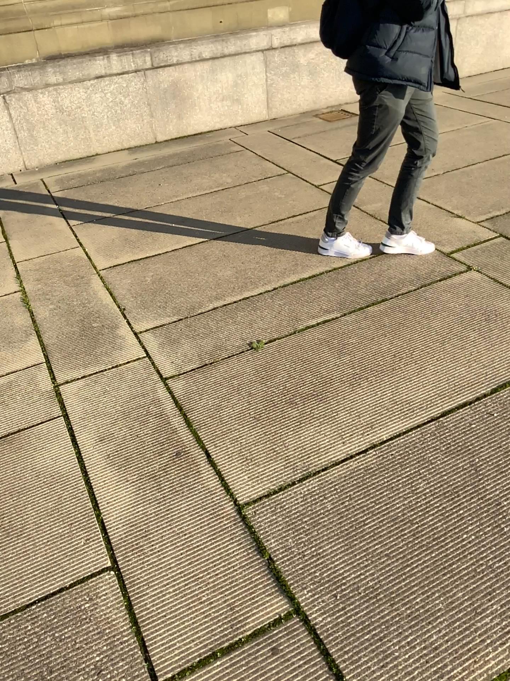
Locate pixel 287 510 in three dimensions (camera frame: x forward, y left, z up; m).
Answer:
(1.73, -0.10, -0.55)

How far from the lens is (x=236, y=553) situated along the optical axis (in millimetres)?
1625

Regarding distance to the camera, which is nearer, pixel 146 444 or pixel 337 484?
pixel 337 484

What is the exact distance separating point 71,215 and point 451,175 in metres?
2.63

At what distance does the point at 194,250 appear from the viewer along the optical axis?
10.9 feet

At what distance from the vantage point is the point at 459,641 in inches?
54.1

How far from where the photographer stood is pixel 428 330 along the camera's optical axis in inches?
97.6

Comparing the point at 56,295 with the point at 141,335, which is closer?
the point at 141,335

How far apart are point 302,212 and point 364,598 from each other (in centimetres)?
259

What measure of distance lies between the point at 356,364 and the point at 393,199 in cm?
112

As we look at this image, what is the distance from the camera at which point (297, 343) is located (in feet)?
8.08

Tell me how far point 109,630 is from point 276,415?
913 mm

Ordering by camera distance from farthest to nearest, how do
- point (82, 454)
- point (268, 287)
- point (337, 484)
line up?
point (268, 287), point (82, 454), point (337, 484)

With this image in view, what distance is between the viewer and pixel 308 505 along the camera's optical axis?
68.5 inches

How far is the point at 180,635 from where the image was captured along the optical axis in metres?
1.43

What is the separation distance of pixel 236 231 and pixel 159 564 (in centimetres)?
230

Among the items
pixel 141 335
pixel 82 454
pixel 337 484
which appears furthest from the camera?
pixel 141 335

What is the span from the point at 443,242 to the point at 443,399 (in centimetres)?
135

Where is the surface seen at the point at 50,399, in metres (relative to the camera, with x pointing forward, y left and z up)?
(2.26, 0.82, -0.27)

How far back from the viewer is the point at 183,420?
81.1 inches

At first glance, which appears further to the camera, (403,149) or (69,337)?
(403,149)

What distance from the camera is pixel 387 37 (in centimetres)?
233

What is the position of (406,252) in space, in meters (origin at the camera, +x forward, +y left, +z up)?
(3.06, -0.83, 0.44)
